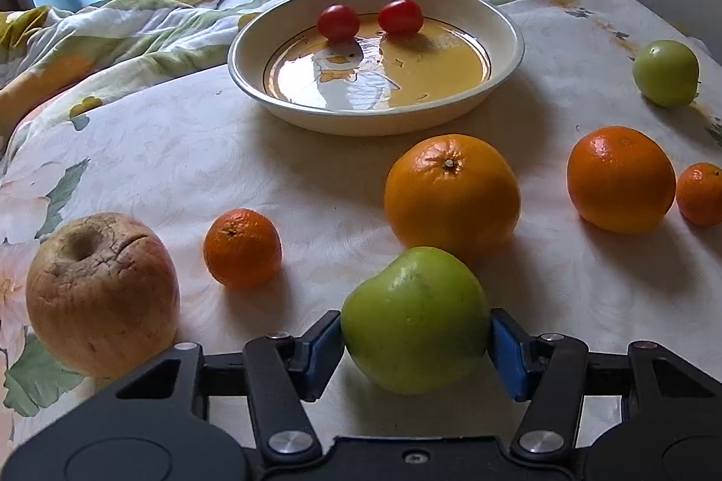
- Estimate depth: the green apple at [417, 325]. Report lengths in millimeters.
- roughly 121 mm
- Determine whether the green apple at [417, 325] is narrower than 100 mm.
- yep
